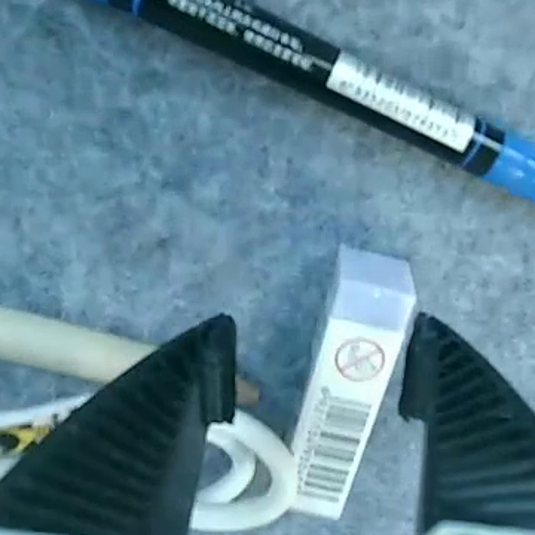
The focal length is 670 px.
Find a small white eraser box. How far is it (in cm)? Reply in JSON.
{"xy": [352, 397], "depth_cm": 13.8}
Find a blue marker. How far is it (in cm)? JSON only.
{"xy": [242, 24], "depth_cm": 11.9}
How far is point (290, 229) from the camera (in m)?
0.14
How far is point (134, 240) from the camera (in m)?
0.14
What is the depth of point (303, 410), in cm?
14.2
